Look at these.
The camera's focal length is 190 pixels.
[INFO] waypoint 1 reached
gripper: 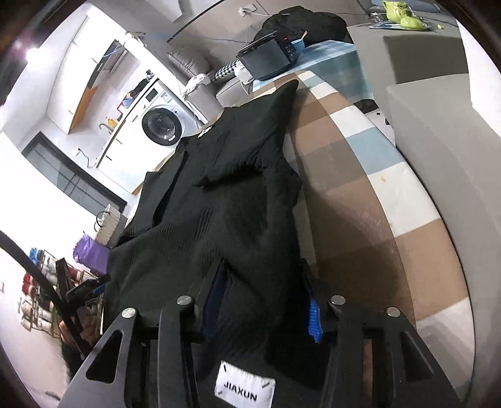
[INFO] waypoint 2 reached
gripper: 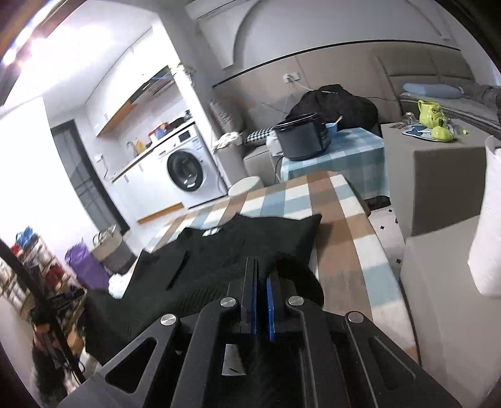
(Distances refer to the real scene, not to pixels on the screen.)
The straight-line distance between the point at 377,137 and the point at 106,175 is 377.2 centimetres.
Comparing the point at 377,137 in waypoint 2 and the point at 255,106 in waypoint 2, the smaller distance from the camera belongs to the point at 377,137 in waypoint 2.
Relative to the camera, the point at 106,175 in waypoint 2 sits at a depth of 253.8 centimetres.
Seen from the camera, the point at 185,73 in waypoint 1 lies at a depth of 166.1 centimetres.
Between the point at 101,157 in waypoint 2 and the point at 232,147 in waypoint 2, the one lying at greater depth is the point at 101,157 in waypoint 2.
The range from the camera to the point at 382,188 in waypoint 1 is 14.4 centimetres.
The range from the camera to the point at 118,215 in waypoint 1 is 155.7 centimetres.
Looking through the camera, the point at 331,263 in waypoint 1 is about 14.2 centimetres away.
